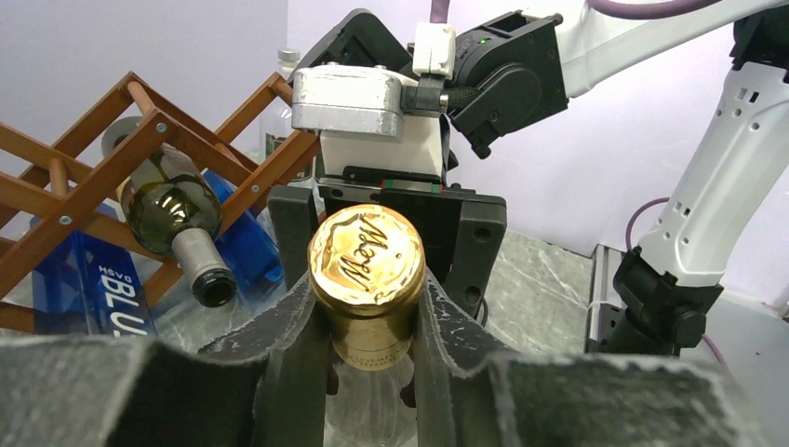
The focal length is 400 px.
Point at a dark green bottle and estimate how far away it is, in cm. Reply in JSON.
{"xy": [171, 207], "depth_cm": 32.8}
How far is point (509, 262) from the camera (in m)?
0.640
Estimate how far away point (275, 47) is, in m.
0.820
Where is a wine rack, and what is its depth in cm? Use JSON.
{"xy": [64, 207], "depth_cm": 31.0}
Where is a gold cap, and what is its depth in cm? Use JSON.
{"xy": [366, 246], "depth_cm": 9.7}
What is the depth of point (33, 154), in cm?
37.2
